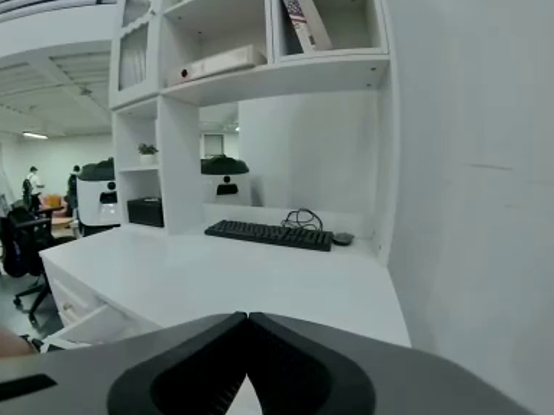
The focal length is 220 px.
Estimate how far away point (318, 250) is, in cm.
65.0
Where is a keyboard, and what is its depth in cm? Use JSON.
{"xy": [229, 229], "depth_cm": 79.7}
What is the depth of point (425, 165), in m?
0.555
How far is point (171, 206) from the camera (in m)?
0.772
